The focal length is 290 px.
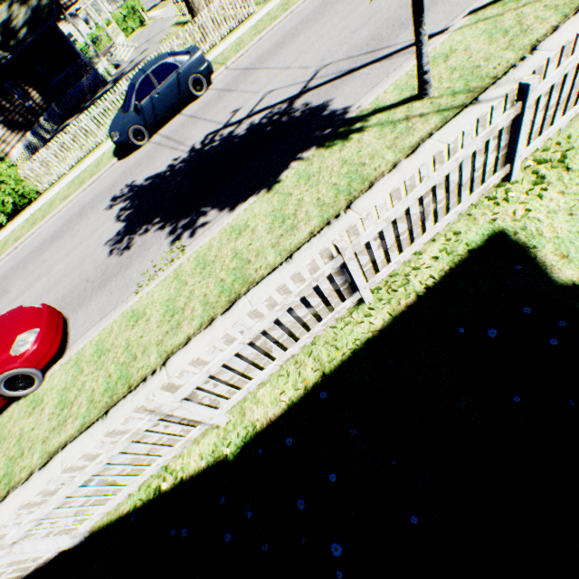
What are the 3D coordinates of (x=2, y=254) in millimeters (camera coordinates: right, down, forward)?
(-11968, -1451, 12062)

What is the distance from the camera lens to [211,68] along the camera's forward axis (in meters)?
11.2

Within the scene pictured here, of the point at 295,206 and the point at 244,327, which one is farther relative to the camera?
the point at 295,206

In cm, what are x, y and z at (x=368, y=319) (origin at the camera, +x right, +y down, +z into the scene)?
(103, 39, 377)

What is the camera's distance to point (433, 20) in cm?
683

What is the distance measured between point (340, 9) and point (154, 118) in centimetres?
762

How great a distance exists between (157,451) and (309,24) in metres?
13.4

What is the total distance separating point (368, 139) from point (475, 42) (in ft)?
9.26

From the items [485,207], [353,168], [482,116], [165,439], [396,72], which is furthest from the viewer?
[396,72]

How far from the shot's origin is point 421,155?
4.69 m

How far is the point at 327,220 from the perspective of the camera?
4.85 m

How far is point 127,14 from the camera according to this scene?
3475 cm

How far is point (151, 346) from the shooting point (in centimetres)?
516

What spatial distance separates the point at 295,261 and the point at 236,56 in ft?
38.8

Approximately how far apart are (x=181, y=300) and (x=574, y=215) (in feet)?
19.1

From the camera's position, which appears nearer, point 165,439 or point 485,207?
point 165,439

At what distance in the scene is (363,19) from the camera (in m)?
8.54

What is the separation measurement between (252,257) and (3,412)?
637 cm

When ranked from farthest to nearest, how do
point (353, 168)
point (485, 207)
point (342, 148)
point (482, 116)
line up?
1. point (342, 148)
2. point (353, 168)
3. point (485, 207)
4. point (482, 116)

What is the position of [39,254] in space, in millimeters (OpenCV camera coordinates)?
(-8998, -1253, 10414)

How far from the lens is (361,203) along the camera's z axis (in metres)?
4.73

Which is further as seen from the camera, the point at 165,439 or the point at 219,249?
the point at 219,249

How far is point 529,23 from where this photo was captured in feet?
16.9
